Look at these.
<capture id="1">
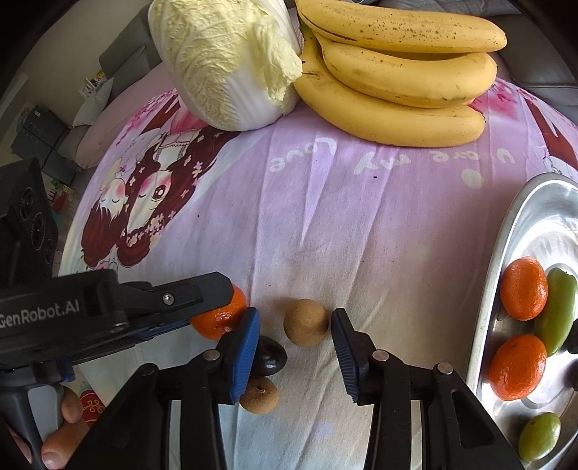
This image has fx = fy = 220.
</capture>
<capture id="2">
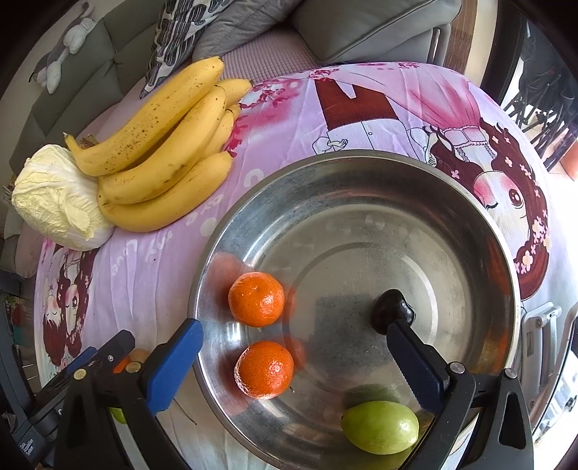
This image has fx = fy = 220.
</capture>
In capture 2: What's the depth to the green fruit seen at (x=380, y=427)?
9.6 cm

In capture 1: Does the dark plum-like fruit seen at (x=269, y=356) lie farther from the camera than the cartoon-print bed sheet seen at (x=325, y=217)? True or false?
false

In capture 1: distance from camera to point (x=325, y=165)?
15.6 cm

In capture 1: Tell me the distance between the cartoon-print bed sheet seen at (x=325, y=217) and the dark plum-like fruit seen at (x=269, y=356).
9.4 cm

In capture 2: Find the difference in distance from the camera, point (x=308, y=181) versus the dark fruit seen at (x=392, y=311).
3.3 cm

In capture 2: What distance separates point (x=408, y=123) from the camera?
18.1 cm

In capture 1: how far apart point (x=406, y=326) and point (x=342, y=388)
5.2 cm

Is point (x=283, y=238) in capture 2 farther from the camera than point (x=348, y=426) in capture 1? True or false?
true

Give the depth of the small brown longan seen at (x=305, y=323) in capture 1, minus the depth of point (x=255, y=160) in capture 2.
-9.1 cm

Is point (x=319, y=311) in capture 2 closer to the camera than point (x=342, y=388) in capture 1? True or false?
false

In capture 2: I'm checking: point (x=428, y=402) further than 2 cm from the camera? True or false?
true

